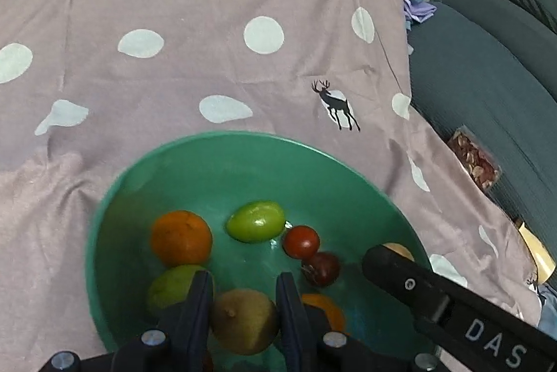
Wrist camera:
(1) Which horizontal direction in the frame leads the green plastic bowl seen at (207, 175) to the red fruit seen at (300, 241)?
Solution: right
(2) width of the red fruit seen at (300, 241) more than 0.04 metres? True or false?
Solution: false
(3) Is the small green fruit seen at (256, 222) narrow enough for the robot's fingers, which open to 0.08 metres? True or false?
Solution: true
(4) Toward the red fruit seen at (300, 241), does the green plastic bowl seen at (207, 175) need to move up or down in the image?
Solution: down
(5) Work out the camera-relative left/right, up/down and forward/back move that takes the red fruit seen at (300, 241) to the spot where the small green fruit seen at (256, 222) is.
Solution: left: 0.035 metres, up: 0.016 metres, back: 0.003 metres
